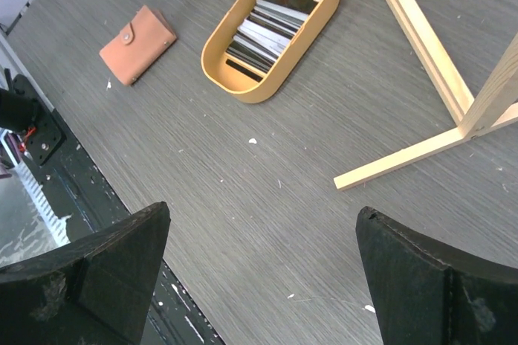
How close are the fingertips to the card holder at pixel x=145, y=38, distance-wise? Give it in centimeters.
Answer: 42.3
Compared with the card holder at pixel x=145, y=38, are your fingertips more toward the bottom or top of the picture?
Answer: bottom
